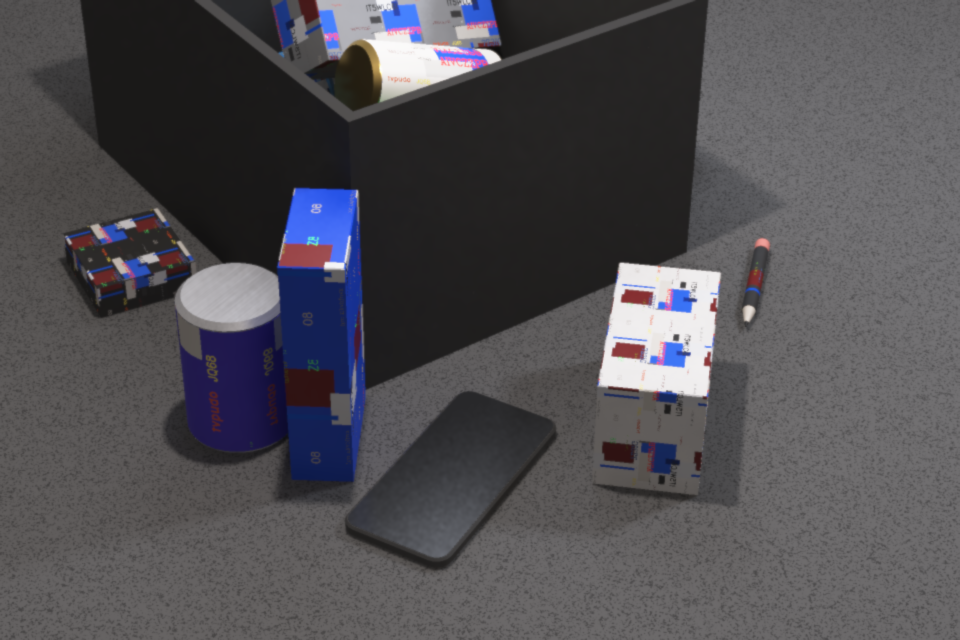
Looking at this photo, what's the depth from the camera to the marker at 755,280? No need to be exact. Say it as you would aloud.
One hundred forty-six centimetres
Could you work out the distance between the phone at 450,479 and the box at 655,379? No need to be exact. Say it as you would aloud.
Fifteen centimetres
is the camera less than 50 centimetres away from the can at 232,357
No
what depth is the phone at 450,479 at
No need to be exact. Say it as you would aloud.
One hundred twenty-eight centimetres
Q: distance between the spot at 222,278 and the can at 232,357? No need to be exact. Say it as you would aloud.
Six centimetres
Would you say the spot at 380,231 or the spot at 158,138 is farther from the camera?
The spot at 158,138
